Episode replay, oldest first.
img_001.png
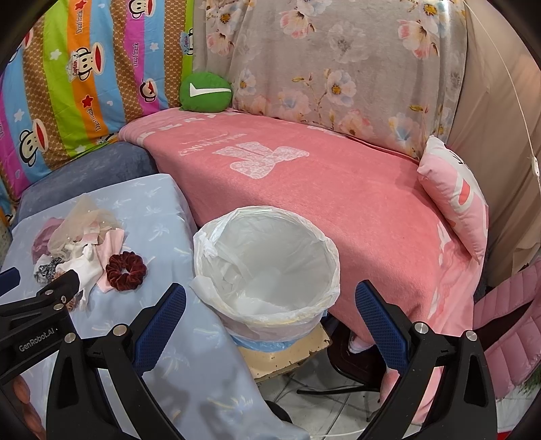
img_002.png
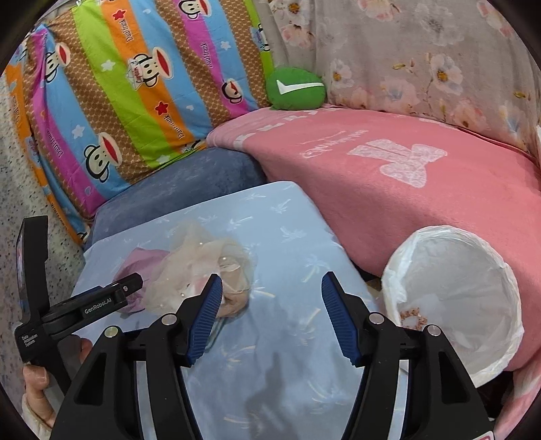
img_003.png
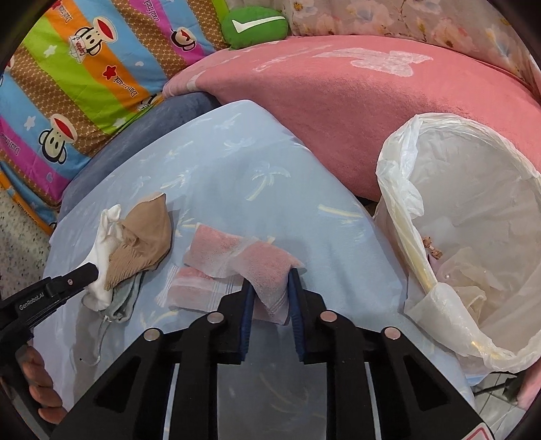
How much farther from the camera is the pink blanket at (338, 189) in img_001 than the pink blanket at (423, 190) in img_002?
18.3 cm
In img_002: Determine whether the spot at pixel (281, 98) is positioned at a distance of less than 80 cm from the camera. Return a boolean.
false
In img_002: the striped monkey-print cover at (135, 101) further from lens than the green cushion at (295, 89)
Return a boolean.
false
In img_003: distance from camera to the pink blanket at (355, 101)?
24.6 cm
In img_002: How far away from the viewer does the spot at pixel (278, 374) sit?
18.8 cm
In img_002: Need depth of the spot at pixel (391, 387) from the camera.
4.2 cm
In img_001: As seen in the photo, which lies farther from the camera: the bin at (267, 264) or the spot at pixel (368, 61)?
the spot at pixel (368, 61)
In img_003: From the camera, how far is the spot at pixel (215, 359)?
6.1 cm
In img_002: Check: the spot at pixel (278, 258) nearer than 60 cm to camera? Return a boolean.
true
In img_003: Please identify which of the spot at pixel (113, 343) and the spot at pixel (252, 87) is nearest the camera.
the spot at pixel (113, 343)
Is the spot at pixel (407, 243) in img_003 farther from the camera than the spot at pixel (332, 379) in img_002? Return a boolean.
false
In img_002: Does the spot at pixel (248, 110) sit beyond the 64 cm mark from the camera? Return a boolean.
true
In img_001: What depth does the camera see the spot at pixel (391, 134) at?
73.9 cm
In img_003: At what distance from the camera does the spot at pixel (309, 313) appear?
8.4 cm
